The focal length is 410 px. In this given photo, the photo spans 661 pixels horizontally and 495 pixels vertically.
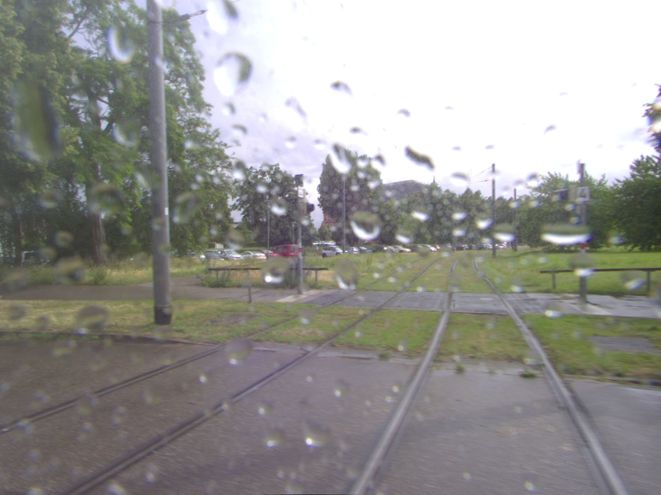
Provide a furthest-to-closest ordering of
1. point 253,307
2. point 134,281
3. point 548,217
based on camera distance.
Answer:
point 548,217 > point 134,281 > point 253,307

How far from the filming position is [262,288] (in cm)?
1573

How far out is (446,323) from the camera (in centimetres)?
839

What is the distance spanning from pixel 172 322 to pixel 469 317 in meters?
6.35

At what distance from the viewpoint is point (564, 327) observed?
7.68 metres

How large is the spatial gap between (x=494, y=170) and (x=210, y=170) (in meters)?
26.8

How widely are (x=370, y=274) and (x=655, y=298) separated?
11.9m

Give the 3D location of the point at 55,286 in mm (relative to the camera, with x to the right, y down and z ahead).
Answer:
(-10954, 1477, 15517)

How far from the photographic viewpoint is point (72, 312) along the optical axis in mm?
9300

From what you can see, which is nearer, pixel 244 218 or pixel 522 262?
pixel 522 262

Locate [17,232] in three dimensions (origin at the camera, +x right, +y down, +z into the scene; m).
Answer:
(-18.40, -0.85, 22.83)

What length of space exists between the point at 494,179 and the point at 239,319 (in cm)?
3654

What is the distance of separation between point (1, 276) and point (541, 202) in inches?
1837

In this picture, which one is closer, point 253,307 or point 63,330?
point 63,330

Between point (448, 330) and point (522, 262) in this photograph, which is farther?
point (522, 262)

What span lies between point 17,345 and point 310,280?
1053 centimetres

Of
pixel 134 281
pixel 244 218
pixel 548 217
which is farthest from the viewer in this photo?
pixel 244 218

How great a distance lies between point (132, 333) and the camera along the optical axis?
6.94 meters

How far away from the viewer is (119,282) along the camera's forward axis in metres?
16.5

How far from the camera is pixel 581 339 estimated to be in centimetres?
666

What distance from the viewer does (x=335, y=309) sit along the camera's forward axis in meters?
10.3

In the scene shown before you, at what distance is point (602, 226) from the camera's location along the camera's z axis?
43339mm

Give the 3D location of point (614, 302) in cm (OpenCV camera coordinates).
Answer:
(713, 135, 1063)
